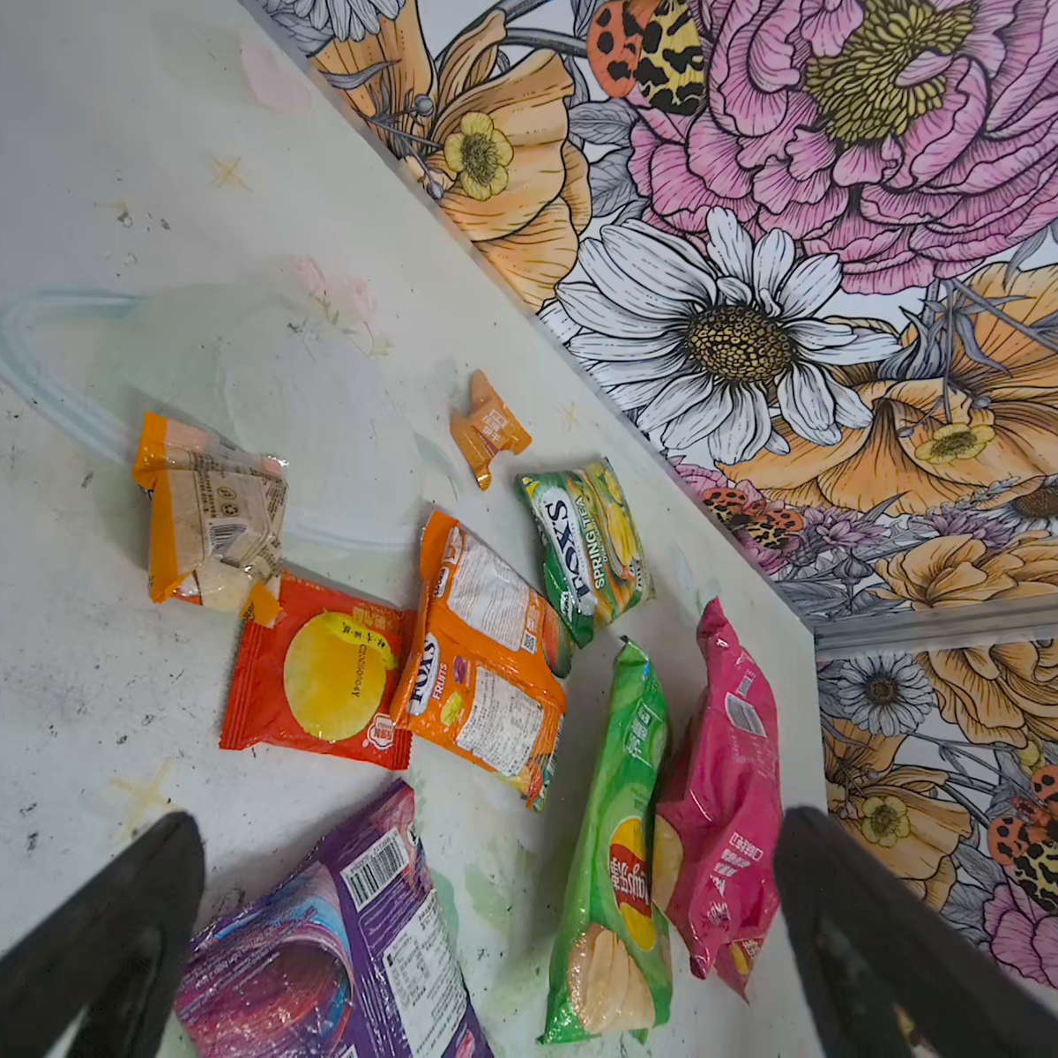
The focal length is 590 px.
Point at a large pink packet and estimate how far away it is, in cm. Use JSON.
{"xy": [718, 802], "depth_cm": 42.9}
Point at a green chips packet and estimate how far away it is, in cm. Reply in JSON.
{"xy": [595, 556], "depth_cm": 48.7}
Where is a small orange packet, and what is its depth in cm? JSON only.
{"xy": [483, 699], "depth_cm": 35.7}
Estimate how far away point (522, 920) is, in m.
0.377
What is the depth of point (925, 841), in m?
0.758
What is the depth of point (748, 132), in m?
0.434
